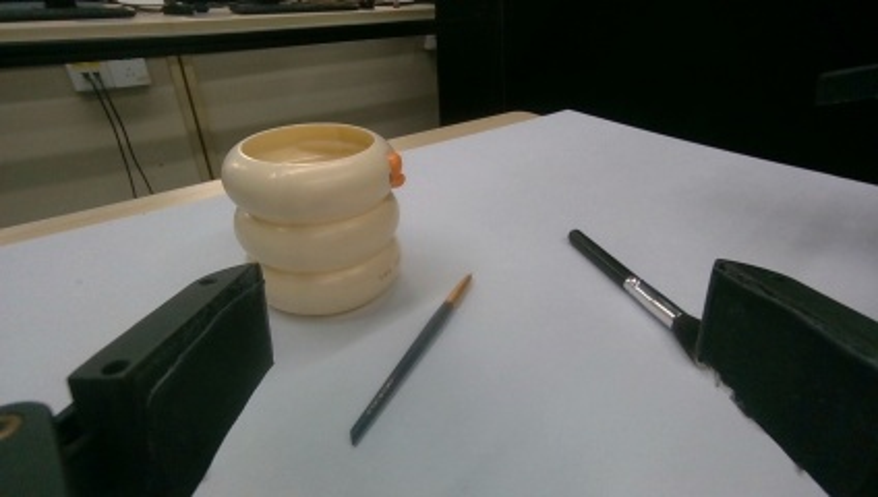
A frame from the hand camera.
Quick one: depth of the cream ribbed holder seen at (x=311, y=174)?

9.2 in.

distance from camera to the pencil seen at (x=431, y=330)?

10.6 in.

Does the cream ribbed holder seen at (x=311, y=174) surpass 5 in in width? True or false?

False.

